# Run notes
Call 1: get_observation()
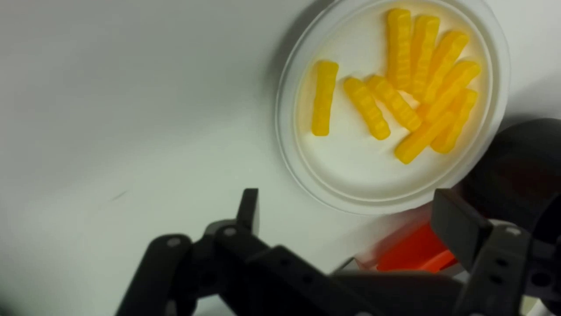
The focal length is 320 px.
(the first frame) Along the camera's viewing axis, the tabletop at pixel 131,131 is 8.9 inches out.
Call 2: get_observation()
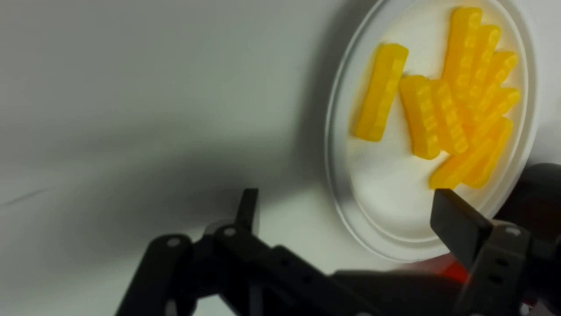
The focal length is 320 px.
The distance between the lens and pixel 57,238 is 5.2 inches.
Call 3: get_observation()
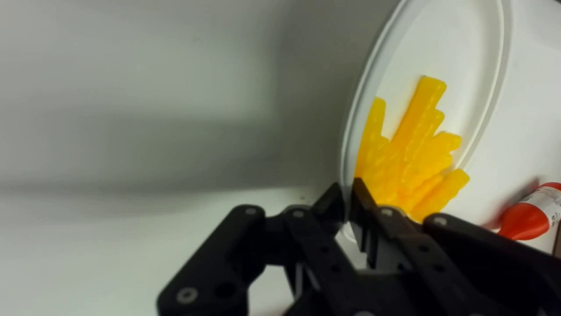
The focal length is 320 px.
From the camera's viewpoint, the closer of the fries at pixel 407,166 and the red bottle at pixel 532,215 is the fries.
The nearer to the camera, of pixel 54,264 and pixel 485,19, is pixel 54,264.
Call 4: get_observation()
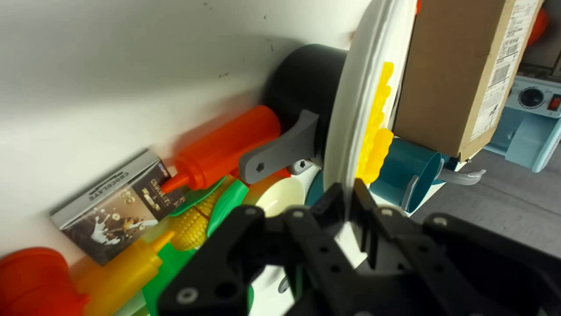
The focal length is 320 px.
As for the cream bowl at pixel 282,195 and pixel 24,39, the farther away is the cream bowl at pixel 282,195.
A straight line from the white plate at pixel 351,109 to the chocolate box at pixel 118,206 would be 6.9 inches long.
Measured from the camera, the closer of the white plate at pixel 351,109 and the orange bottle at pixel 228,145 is the white plate.
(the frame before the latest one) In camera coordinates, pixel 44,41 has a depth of 5.0 inches.
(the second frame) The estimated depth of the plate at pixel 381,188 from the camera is 8.1 inches.
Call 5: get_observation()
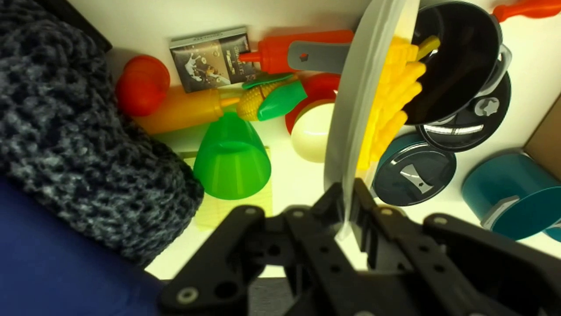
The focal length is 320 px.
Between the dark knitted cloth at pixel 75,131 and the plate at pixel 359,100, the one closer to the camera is the plate.
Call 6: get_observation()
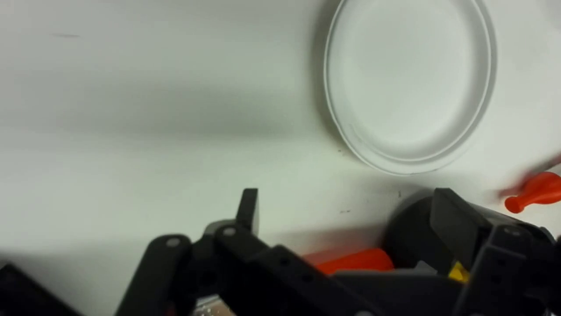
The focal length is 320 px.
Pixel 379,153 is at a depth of 11.1 inches.
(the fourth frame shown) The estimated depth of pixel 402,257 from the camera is 3.8 inches.
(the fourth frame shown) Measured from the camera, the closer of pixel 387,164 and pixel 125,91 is pixel 125,91.
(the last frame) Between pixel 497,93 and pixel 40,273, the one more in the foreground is pixel 40,273.
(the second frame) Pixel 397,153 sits 8.0 inches from the camera.
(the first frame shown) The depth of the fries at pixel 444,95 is 9.6 inches.
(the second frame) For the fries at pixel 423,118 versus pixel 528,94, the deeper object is pixel 528,94.
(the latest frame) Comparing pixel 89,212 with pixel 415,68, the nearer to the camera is pixel 89,212.
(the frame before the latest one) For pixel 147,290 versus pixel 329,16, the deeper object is pixel 329,16.
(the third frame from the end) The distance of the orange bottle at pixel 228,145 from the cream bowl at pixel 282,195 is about 3.7 inches.
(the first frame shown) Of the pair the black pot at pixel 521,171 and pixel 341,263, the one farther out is pixel 341,263.
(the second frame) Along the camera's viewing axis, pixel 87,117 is 4.9 inches out.
